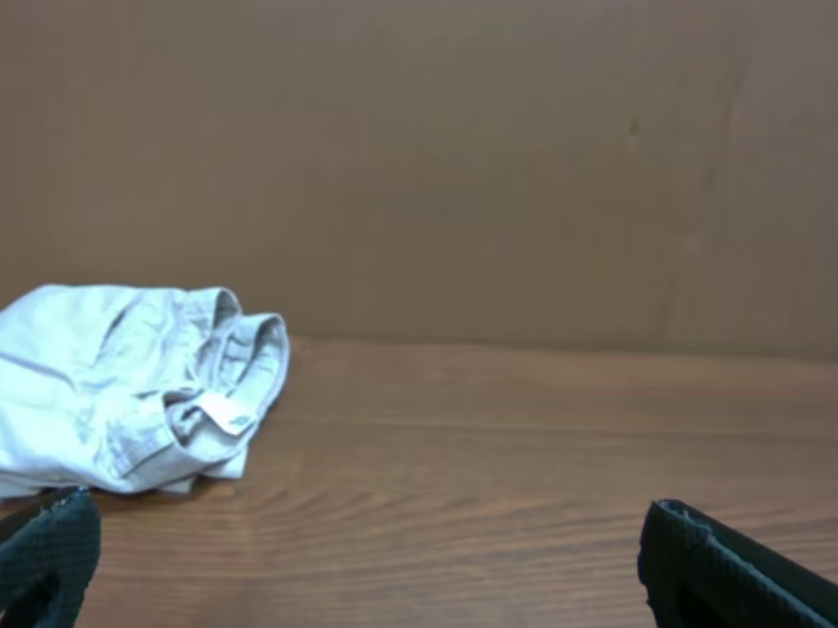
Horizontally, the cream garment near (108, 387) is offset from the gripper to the left.
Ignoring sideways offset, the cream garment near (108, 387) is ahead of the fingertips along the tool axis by 12.7 in.
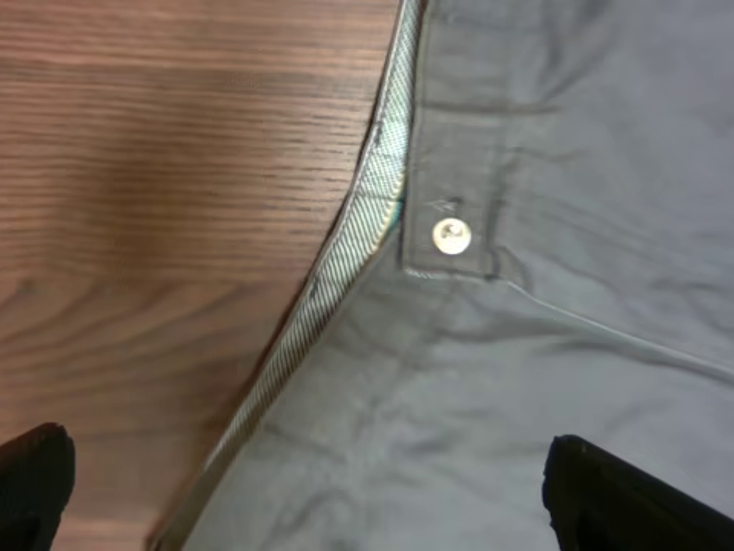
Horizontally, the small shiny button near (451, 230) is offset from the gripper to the right.
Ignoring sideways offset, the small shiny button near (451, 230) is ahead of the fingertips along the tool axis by 5.5 in.
